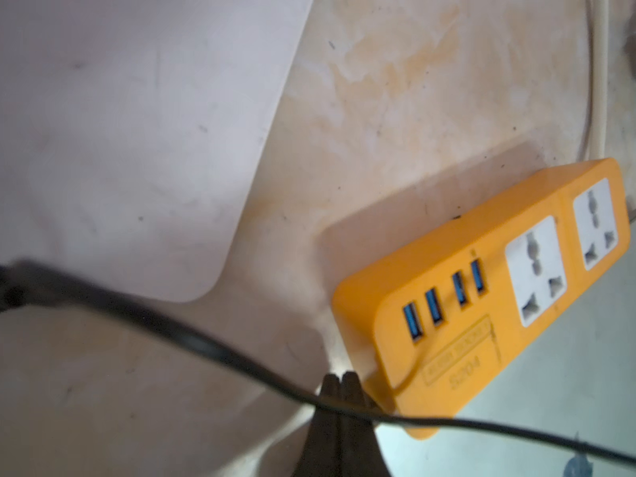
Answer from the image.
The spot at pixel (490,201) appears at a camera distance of 128 mm.
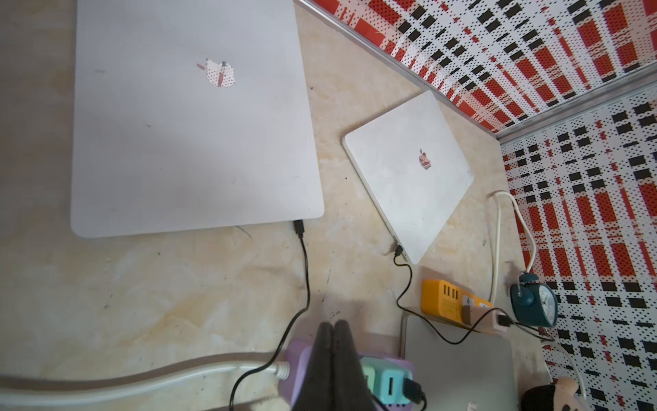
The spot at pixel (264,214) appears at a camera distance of 239 mm.
